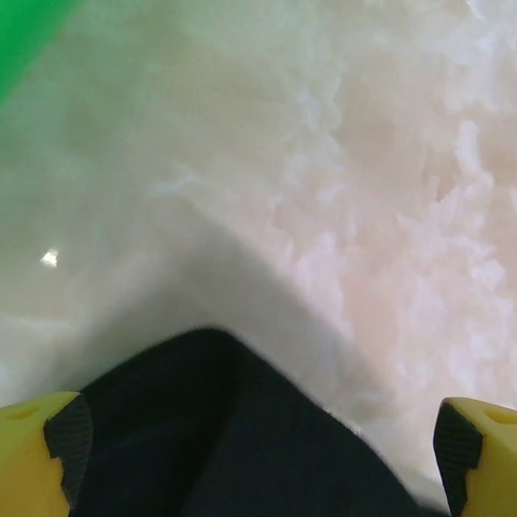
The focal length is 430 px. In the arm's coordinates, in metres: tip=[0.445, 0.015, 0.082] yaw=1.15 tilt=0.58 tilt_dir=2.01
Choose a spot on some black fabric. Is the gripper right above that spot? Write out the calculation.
Black fabric: pixel (205, 433)
Where the gripper would land: (195, 354)
Gap right in the image ~ 0.002 m
Gap up in the image ~ -0.027 m
Image right, in the arm's axes = (cos(yaw), sin(yaw)) = (cos(1.15), sin(1.15)) = (0.408, 0.913)
Image up, in the arm's axes = (-sin(yaw), cos(yaw)) = (-0.913, 0.408)
Move = gap right * image right + gap up * image up = 0.002 * (0.408, 0.913) + (-0.027) * (-0.913, 0.408) = (0.025, -0.009) m
Goal = tip + move = (0.445, 0.015) + (0.025, -0.009) = (0.470, 0.006) m
Distance to move = sqrt(0.025**2 + (-0.009)**2) = 0.027 m
Lined up (within 0.02 m)? 0.027 >= 0.02, so no
